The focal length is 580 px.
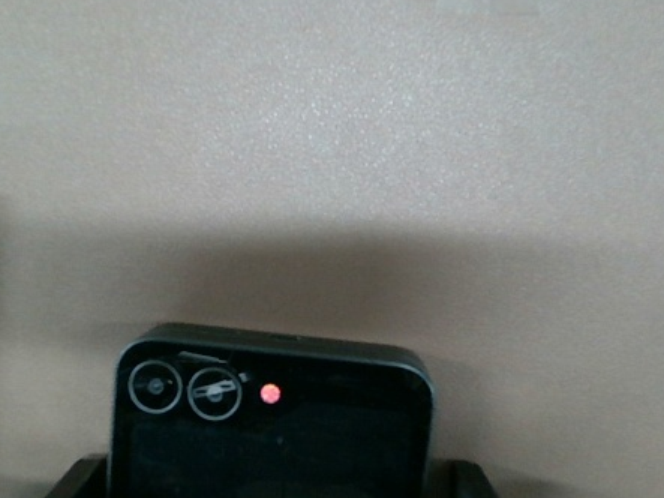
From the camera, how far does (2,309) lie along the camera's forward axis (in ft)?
0.46

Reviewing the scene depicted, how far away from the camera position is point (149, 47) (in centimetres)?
13.4

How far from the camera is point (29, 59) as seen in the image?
13.5cm

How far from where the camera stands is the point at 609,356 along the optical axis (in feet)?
0.46

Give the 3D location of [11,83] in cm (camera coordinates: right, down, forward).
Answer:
(-7.7, -3.9, 13.6)

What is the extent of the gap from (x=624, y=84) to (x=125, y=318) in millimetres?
129

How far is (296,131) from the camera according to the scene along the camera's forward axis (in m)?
0.14

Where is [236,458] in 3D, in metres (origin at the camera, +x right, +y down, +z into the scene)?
(-0.021, 0.046, 0.125)

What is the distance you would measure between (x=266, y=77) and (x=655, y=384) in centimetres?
11.8

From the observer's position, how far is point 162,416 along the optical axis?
0.12m

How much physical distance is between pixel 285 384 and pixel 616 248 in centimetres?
8.3

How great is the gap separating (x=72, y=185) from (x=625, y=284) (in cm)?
13.3

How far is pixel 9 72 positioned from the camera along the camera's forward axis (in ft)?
0.45

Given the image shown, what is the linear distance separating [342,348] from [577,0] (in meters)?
0.10

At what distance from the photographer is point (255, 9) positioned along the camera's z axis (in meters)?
0.13

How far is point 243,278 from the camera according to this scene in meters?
0.14

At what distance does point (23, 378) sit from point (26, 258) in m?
0.03

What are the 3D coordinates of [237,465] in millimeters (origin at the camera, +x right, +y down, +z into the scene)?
(-21, 47, 125)
